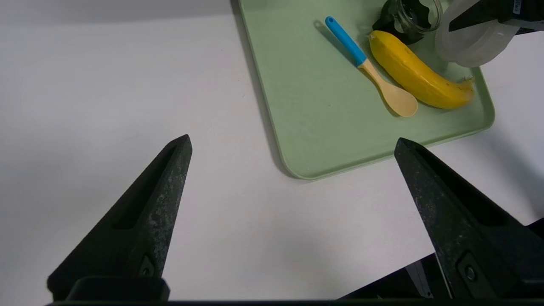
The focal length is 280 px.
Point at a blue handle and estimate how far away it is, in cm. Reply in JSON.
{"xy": [335, 28], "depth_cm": 35.7}
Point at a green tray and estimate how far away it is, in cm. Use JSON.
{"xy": [338, 131], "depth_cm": 35.4}
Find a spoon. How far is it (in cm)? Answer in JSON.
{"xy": [399, 99], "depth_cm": 38.5}
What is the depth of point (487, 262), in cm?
6.7
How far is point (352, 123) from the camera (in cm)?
36.2
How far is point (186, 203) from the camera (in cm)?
28.6
